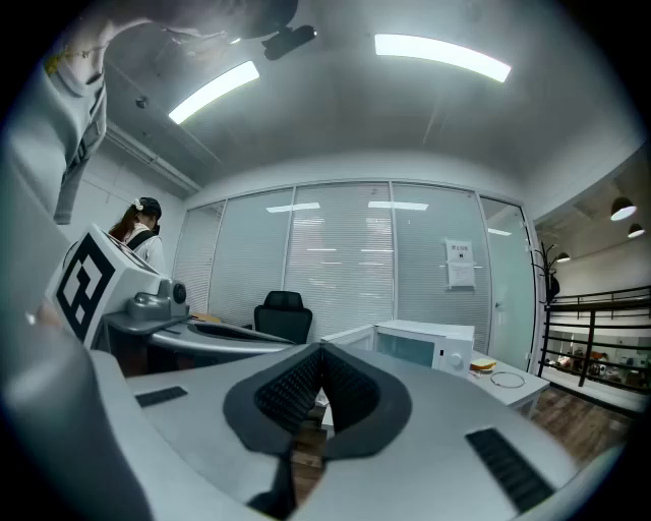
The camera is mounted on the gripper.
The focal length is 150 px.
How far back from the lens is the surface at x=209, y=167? 2.05m
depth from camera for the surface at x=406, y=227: 1.40m
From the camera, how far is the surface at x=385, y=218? 1.45m
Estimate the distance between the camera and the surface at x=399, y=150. 1.56m
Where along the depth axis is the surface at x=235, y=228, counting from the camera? 1.70m
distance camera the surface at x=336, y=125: 1.74m
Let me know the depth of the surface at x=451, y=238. 1.30m
